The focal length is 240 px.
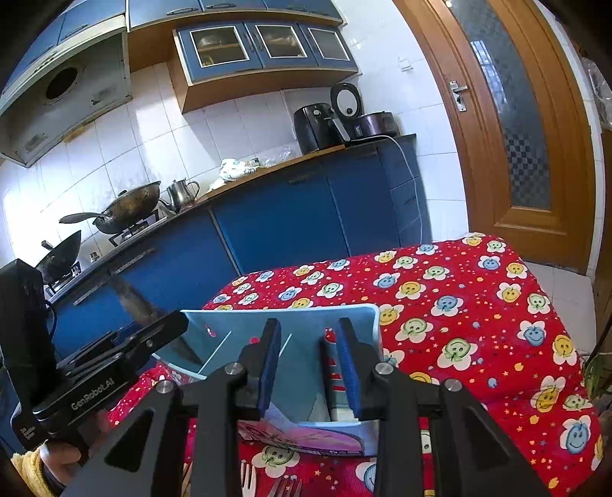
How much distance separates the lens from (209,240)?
0.685 meters

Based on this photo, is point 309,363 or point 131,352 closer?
point 131,352

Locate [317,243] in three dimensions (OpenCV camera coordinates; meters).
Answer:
(0.042, -0.087, 0.920)

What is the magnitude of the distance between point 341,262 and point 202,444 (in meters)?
0.391

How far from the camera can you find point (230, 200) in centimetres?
69.8

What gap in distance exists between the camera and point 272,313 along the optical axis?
15.9 centimetres

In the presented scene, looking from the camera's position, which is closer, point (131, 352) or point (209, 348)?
point (131, 352)

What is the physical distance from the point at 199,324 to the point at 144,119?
4.125ft

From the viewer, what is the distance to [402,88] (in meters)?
1.032

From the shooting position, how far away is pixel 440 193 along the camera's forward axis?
1248 millimetres

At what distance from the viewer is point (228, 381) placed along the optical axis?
0.069 m

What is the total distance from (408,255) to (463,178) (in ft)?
3.639

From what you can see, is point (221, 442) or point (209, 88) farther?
point (209, 88)

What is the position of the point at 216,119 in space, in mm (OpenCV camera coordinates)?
(-497, -801, 1037)

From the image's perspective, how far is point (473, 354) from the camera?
16.2cm

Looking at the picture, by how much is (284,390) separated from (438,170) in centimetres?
147.5

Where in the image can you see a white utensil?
(244, 478)

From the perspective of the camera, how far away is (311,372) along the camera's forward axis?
6.51 inches
